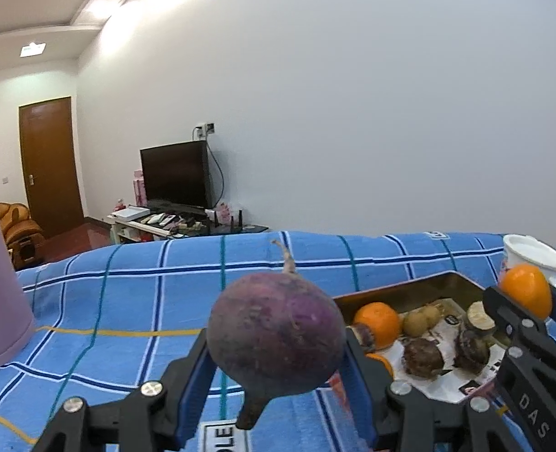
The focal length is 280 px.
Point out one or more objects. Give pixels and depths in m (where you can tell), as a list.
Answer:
- round purple root vegetable (278, 335): 0.078 m
- orange (525, 290)
- pink tin box (402, 295): 0.278 m

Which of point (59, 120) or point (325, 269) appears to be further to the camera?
point (59, 120)

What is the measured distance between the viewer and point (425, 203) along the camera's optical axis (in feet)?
3.717

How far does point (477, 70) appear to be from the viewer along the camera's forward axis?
0.823 metres

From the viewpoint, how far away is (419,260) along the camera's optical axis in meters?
0.334

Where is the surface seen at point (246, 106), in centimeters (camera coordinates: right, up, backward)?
(-18.6, 71.8, -155.3)

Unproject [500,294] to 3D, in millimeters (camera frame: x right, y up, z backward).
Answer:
(126, -33, -116)

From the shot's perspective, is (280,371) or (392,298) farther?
(392,298)

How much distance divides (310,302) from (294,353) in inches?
0.69

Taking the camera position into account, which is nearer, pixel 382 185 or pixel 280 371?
pixel 280 371

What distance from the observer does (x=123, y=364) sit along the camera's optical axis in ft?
0.712

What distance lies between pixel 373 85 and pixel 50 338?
4.561 ft

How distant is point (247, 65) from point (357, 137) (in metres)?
0.805

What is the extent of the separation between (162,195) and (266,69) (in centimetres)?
118.7

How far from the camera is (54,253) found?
8.672ft

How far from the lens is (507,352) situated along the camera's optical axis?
0.073 m

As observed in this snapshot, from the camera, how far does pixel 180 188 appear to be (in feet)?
6.077

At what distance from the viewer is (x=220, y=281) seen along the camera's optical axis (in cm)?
31.2
